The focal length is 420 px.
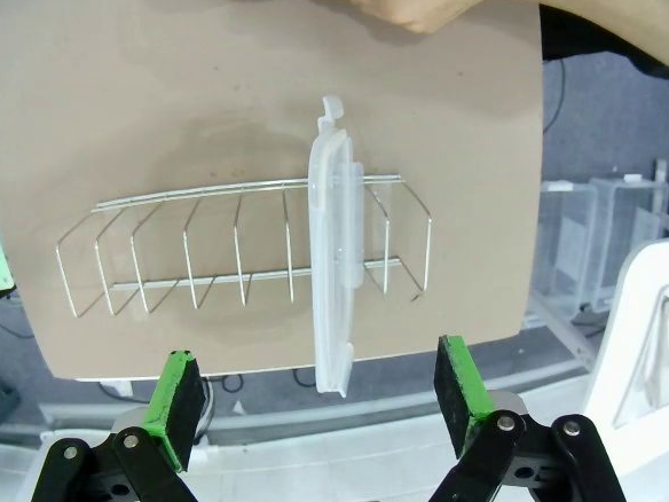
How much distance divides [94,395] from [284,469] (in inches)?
33.67

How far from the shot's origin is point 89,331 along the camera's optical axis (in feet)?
1.355

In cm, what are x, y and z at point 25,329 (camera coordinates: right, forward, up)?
(-124.9, 134.2, -30.9)

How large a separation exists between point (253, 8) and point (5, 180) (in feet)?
1.016

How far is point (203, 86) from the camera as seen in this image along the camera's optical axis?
34.2 cm

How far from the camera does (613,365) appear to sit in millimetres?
542

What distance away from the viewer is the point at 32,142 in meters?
0.332

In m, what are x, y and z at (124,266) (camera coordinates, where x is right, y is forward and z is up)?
(-0.215, 0.392, -0.015)

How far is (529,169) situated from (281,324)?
31.3 cm

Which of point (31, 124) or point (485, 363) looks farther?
point (485, 363)

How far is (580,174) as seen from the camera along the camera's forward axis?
1377 mm

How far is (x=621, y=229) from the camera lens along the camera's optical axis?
1.434m

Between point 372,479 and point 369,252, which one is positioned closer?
point 369,252

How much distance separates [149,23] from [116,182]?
0.155 m

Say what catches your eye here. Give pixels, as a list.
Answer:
- clear lid (333, 267)
- wire rack (191, 249)

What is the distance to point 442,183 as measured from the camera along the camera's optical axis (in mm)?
402

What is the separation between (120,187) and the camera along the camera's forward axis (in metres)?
0.363

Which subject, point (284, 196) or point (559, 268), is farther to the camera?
point (559, 268)
